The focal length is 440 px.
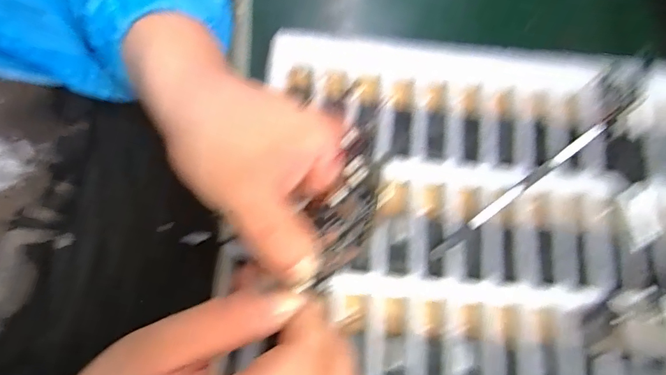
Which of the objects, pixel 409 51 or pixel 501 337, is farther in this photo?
pixel 409 51

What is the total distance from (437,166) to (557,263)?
0.338ft

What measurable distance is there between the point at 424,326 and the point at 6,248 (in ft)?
0.794

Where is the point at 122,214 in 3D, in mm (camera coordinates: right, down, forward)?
(-143, 18, 296)

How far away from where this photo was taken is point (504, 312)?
0.282 metres

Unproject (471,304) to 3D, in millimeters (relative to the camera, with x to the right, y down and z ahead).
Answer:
(89, 76, 281)

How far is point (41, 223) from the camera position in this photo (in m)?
0.243

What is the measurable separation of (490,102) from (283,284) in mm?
215

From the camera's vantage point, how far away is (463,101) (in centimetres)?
32.1

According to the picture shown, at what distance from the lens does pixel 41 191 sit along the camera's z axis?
0.787 ft

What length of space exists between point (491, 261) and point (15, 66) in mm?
292

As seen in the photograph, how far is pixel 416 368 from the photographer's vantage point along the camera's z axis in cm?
27.1

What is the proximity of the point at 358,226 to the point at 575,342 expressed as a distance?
0.612 ft

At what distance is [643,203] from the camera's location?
0.299 meters

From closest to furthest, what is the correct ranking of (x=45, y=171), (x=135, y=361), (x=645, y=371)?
(x=135, y=361)
(x=45, y=171)
(x=645, y=371)

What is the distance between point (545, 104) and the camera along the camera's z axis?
0.322 m

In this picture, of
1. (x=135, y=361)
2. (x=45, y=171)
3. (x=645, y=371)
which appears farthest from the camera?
(x=645, y=371)

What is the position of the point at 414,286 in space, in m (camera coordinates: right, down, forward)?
(0.053, 0.064, 0.282)

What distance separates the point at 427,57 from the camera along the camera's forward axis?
1.041 feet

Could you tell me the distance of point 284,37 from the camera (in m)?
0.308

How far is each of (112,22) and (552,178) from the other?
29.9cm

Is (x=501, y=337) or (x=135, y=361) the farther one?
(x=501, y=337)

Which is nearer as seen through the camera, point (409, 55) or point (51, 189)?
point (51, 189)
